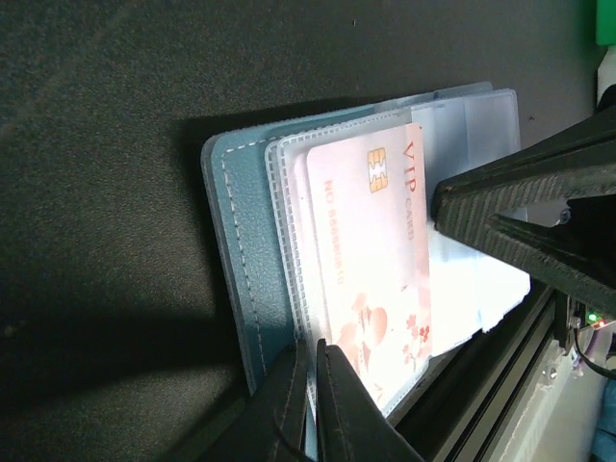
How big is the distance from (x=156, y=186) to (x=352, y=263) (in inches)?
2.15

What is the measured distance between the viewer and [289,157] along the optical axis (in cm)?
8.5

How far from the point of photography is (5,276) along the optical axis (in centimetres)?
5.8

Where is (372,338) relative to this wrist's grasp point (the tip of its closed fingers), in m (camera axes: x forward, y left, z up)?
(0.018, -0.019, 0.002)

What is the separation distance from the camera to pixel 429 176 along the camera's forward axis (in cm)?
12.6

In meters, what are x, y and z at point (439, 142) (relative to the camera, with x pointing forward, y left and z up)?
(0.127, -0.044, 0.031)

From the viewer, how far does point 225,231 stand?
0.078 m

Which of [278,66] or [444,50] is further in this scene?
[444,50]

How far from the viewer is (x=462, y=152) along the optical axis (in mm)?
137

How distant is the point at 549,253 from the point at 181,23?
0.410 ft

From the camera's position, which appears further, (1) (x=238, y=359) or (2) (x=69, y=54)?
(1) (x=238, y=359)

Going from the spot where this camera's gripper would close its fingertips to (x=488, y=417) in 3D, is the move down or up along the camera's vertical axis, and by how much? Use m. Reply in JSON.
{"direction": "down", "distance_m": 0.075}

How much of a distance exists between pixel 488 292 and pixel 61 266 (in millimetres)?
150

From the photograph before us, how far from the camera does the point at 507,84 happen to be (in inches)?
7.90

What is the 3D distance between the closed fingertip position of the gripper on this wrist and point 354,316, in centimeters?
1.9

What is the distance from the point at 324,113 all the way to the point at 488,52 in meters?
0.123

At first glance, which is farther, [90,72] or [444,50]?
[444,50]

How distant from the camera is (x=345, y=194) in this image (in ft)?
0.326

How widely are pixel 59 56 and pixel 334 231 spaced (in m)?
0.066

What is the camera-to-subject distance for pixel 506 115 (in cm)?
15.6

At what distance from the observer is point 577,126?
12.2 centimetres

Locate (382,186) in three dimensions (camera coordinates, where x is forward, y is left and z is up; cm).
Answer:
(11.0, -2.1, 1.4)

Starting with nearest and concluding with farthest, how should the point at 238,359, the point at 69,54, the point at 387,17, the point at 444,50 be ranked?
1. the point at 69,54
2. the point at 238,359
3. the point at 387,17
4. the point at 444,50

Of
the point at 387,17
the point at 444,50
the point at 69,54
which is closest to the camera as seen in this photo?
the point at 69,54

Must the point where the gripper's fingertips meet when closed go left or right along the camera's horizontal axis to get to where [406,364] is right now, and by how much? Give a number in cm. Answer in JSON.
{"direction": "right", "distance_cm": 3.3}

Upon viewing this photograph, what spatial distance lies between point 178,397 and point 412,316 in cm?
7.9

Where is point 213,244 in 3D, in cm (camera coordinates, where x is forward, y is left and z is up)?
(8.3, 2.1, -0.2)
